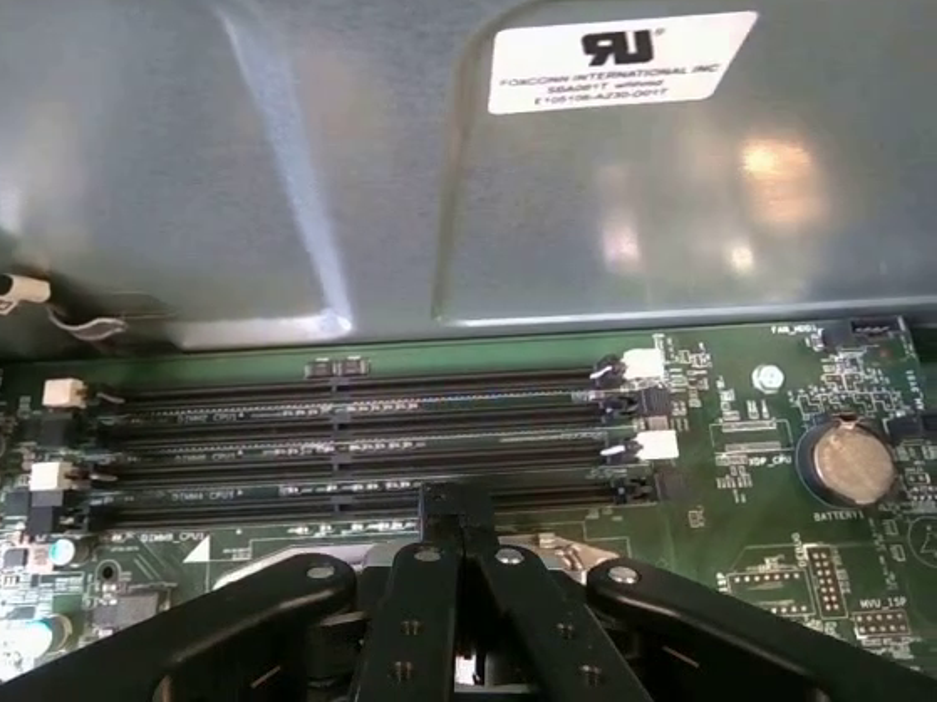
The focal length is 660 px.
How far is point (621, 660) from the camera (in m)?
0.081
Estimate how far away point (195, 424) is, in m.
0.178
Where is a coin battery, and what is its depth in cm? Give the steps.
Location: (845, 461)
Edges: (814, 495), (877, 432)
Size in the image = sqrt((877 - 814)^2 + (495 - 432)^2) = 89 px
Physical size: about 2.3 cm
Distance from the camera = focal length * physical size / size in the image = 660 * 2.3 / 89 = 17.1 cm
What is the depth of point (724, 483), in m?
0.172
